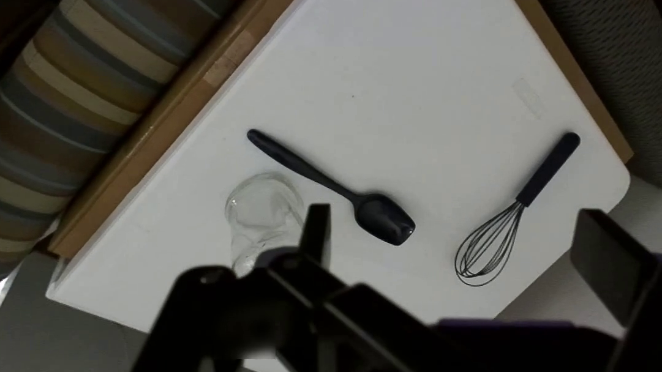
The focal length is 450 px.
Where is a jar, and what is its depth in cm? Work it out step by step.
Location: (264, 212)
Endpoints: (231, 235), (300, 196)
Span in the image = √((300 - 231)² + (235 - 196)²) = 79 px
Real span ≈ 8.6 cm
Distance from the camera = focal length · real span / span in the image = 450 · 8.6 / 79 = 49.0 cm
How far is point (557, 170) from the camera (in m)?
0.643
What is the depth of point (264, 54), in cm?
45.5
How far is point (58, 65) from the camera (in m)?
0.446
